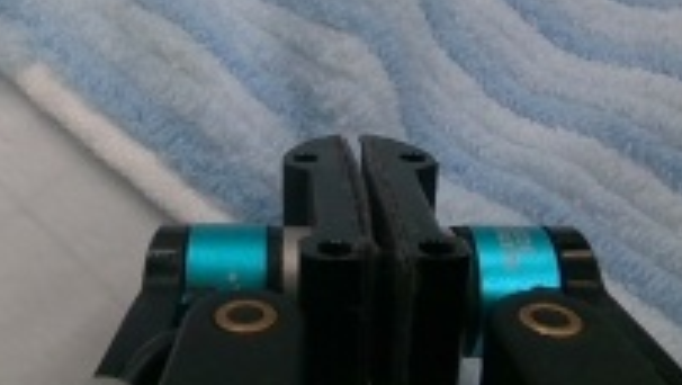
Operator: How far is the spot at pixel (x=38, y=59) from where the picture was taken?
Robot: 124 millimeters.
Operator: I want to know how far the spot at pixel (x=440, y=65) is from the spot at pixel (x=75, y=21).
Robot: 67 millimeters.
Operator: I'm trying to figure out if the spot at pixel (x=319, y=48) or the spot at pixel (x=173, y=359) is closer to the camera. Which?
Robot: The spot at pixel (x=173, y=359).
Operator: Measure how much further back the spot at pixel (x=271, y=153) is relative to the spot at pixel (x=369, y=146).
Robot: 24 millimeters.
